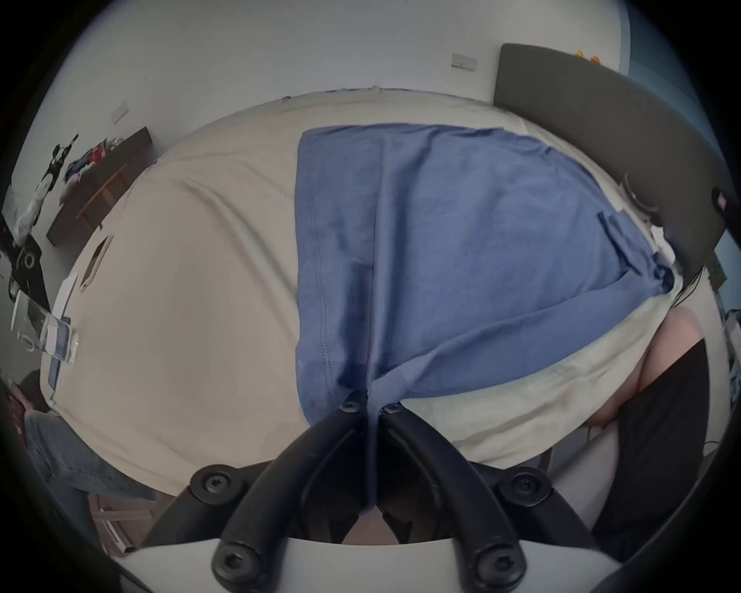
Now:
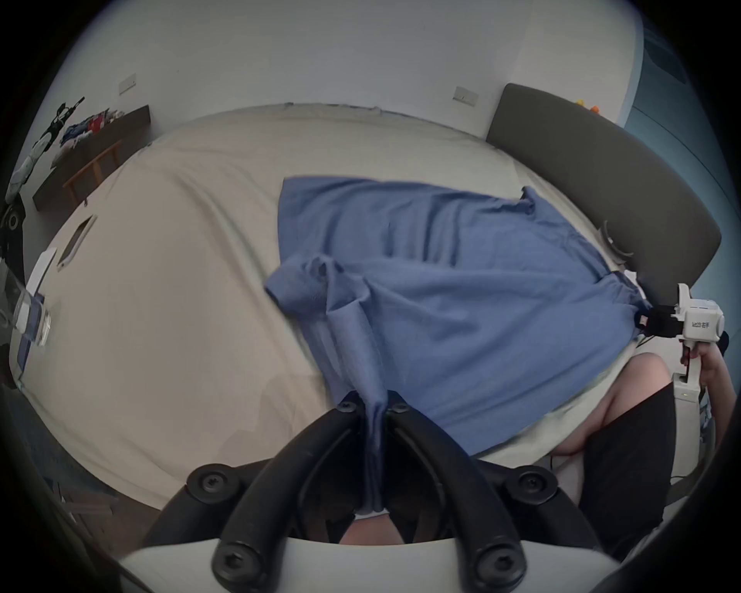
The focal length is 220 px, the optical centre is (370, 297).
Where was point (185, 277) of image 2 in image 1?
[197, 270]
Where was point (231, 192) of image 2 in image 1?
[237, 185]
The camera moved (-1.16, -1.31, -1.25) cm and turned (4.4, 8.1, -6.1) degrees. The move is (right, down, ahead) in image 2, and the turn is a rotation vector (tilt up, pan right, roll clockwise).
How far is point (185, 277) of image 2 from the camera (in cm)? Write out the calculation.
Match in image 1: (197, 270)
Lens distortion: too large to triangulate
Depth by eye ~ 15.8 cm
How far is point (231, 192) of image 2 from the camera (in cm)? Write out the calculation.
Match in image 1: (237, 185)
Lens distortion: too large to triangulate
Depth by eye ~ 24.3 cm
